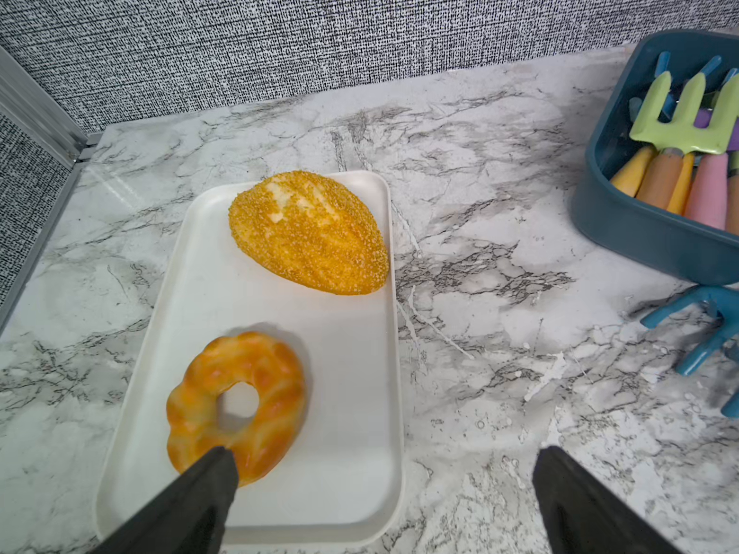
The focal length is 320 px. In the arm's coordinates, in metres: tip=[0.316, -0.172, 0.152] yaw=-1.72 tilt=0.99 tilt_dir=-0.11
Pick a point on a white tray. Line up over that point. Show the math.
White tray: pixel (328, 497)
Where the gripper would land: (392, 469)
Offset right in the image ~ -0.044 m
Offset up in the image ~ -0.016 m
Image right, in the arm's axes = (cos(yaw), sin(yaw)) = (cos(-1.72), sin(-1.72)) = (-0.149, -0.989)
Image up, in the arm's axes = (-sin(yaw), cos(yaw)) = (0.989, -0.149)
Move = offset right * image right + offset up * image up = -0.044 * (-0.149, -0.989) + (-0.016) * (0.989, -0.149) = (-0.009, 0.046) m
New position = tip + move = (0.316, -0.172) + (-0.009, 0.046) = (0.307, -0.126) m
Length of the move = sqrt((-0.009)**2 + 0.046**2) = 0.047 m
Lined up before the move (within 0.02 m)? 0.047 >= 0.02, so no
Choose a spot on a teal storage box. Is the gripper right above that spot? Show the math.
Teal storage box: pixel (676, 245)
Where the gripper would land: (392, 469)
Offset right in the image ~ 0.214 m
Offset up in the image ~ 0.134 m
Image right, in the arm's axes = (cos(yaw), sin(yaw)) = (cos(-1.72), sin(-1.72)) = (-0.149, -0.989)
Image up, in the arm's axes = (-sin(yaw), cos(yaw)) = (0.989, -0.149)
Move = offset right * image right + offset up * image up = 0.214 * (-0.149, -0.989) + 0.134 * (0.989, -0.149) = (0.101, -0.232) m
New position = tip + move = (0.316, -0.172) + (0.101, -0.232) = (0.417, -0.404) m
Length of the move = sqrt(0.101**2 + (-0.232)**2) = 0.253 m
Lined up (within 0.02 m)? 0.253 >= 0.02, so no
